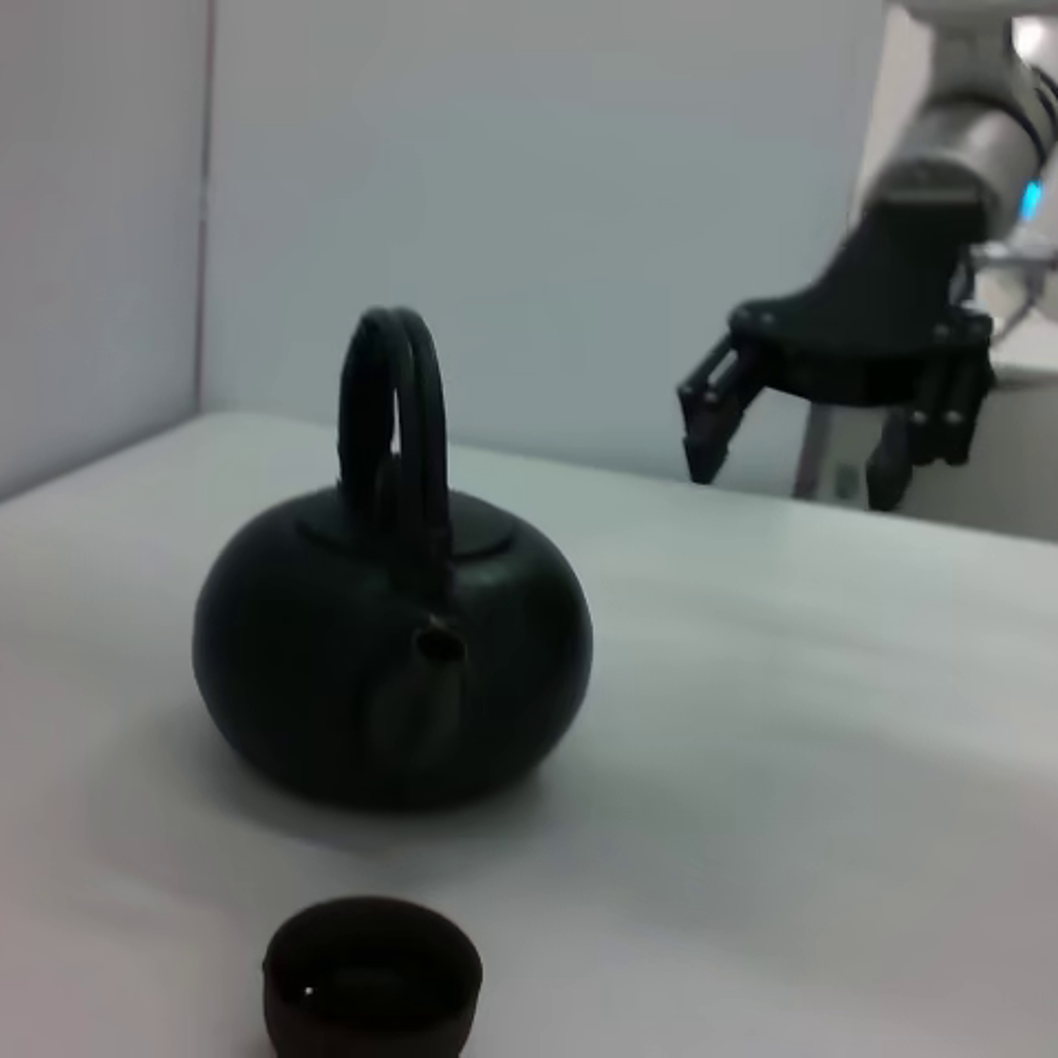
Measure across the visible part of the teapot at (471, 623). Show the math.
True size ≈ 11.6 cm
Endpoints: (276, 507), (584, 691)
Apparent size = √((584 − 276)² + (691 − 507)²) = 359 px
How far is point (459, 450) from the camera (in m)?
0.864
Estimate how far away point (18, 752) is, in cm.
45.1
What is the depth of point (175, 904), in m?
0.377
